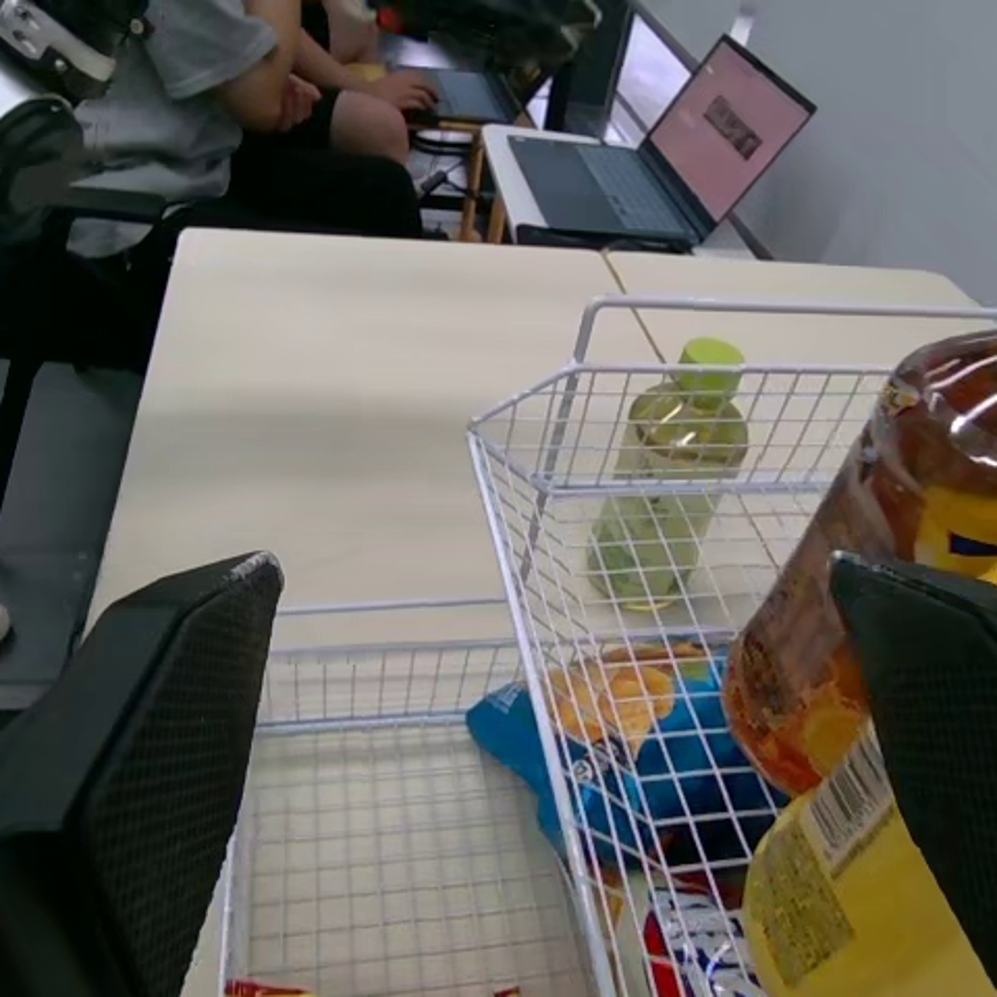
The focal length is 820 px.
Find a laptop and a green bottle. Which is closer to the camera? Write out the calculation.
Laptop: at (667, 192), depth ≈ 115.6 cm
Green bottle: at (686, 435), depth ≈ 39.9 cm
Compare the depths: 39.9 < 115.6
Closer: green bottle
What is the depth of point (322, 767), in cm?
36.9
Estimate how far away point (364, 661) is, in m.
0.409
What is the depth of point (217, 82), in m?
1.025
